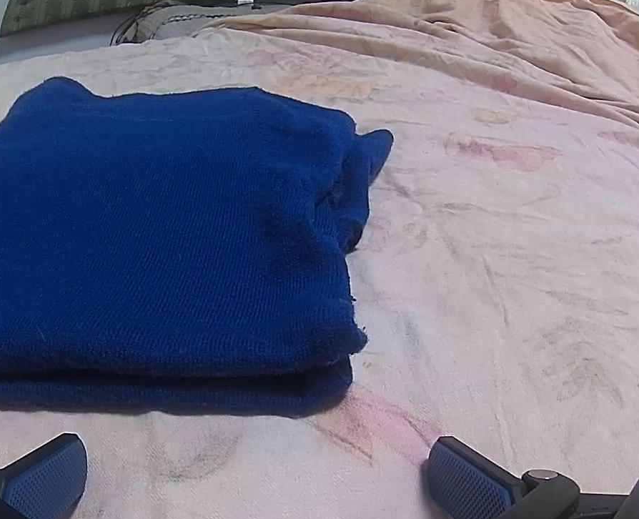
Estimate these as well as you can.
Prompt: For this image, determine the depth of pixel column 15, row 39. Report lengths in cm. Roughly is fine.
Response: Close to 129 cm.

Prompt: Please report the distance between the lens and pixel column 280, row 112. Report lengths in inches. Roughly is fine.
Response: Somewhere near 12 in.

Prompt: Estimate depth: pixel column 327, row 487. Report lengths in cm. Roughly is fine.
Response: It's about 14 cm away.

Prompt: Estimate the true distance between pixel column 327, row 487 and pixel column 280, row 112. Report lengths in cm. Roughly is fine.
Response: Approximately 22 cm.

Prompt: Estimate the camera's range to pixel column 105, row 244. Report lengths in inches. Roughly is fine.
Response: It's 8 in away.

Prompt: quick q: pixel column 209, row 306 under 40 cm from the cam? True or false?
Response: true

